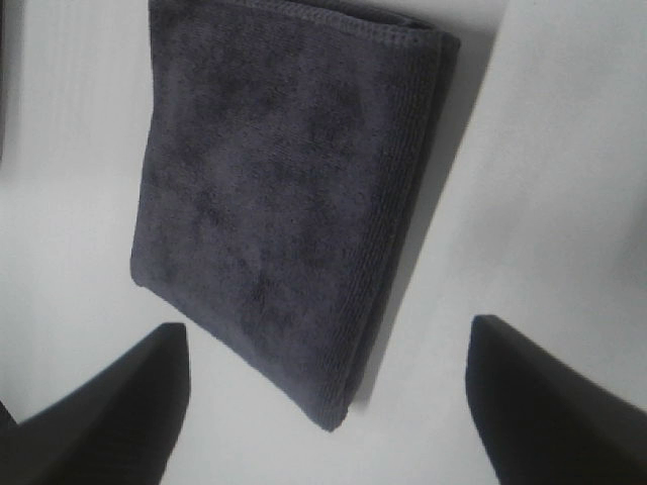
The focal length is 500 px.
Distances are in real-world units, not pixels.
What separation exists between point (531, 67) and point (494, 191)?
0.137ft

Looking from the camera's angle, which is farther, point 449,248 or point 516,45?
point 449,248

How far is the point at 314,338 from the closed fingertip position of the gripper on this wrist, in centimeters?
8.8

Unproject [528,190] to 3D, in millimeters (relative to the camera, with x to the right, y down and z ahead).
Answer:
(68, -12, 170)

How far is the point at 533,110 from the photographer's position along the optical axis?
166 mm

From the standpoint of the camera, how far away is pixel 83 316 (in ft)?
1.252

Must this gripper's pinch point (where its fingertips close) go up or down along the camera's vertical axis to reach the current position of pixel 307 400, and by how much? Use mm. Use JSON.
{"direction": "down", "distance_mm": 44}

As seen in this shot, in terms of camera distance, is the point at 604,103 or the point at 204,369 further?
the point at 204,369

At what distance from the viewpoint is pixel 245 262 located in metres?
0.237

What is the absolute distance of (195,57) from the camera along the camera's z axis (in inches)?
9.15

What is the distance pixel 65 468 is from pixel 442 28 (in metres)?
0.171

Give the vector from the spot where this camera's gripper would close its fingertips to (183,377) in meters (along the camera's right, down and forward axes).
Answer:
(-0.032, 0.003, -0.006)

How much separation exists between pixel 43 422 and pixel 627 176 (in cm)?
15.8

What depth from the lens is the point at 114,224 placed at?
33.4cm

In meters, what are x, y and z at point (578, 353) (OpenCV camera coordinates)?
(0.083, 0.042, 0.167)

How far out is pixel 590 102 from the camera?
155 millimetres

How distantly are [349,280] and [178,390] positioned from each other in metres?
0.094

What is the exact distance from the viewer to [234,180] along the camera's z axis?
0.233 m

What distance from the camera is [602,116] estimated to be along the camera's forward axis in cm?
15.4

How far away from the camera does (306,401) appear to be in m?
0.217

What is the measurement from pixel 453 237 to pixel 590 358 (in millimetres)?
59

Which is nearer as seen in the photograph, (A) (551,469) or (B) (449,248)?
(A) (551,469)

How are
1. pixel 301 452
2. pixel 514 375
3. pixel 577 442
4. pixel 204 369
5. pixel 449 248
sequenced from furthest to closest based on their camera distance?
pixel 204 369 > pixel 301 452 > pixel 449 248 > pixel 514 375 > pixel 577 442

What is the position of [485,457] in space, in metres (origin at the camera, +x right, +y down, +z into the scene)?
(0.061, 0.088, 0.193)

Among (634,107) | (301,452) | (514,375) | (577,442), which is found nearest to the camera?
(577,442)

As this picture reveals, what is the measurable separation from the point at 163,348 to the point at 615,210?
0.443ft

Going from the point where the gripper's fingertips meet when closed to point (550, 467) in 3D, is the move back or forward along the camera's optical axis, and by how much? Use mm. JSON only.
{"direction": "back", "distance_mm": 37}
